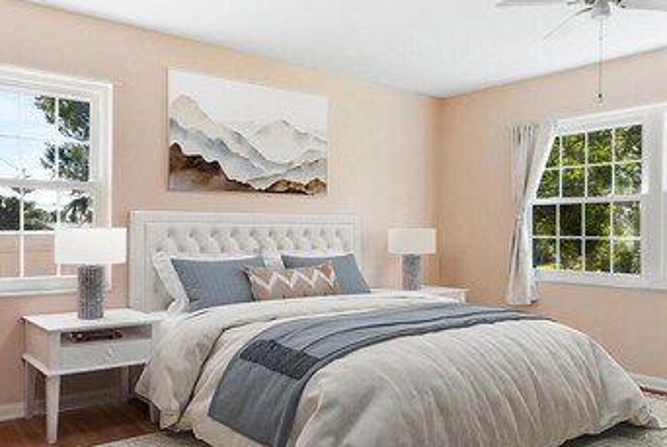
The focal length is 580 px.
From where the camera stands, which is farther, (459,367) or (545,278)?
(545,278)

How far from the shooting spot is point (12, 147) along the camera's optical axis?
11.6 feet

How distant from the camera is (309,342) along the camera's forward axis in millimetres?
2599

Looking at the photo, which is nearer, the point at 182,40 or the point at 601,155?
the point at 182,40

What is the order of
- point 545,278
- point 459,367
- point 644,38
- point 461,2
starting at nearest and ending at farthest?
point 459,367 < point 461,2 < point 644,38 < point 545,278

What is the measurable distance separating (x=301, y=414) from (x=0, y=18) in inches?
118

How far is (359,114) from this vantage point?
547cm

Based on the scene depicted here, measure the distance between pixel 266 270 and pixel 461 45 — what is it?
7.38 feet

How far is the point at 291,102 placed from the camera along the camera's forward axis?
4900 millimetres

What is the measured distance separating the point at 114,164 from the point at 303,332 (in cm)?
199

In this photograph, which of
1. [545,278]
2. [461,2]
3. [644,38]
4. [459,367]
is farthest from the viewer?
[545,278]

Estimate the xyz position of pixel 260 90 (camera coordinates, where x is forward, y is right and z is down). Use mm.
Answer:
(4689, -613, -1087)

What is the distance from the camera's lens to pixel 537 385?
2869 mm

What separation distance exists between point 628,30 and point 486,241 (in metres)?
2.21

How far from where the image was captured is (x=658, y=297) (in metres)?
4.66

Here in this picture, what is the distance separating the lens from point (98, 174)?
3859mm

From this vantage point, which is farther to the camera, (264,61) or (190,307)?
(264,61)

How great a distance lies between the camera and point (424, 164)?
6.06m

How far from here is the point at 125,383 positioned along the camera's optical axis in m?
3.71

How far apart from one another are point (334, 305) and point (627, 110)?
3.00m

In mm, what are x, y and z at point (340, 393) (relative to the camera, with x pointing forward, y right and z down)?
(2249, 19, 660)

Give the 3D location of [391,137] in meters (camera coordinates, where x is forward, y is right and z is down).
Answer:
(5.74, 0.54, -0.84)

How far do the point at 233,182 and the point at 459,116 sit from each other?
2.67m
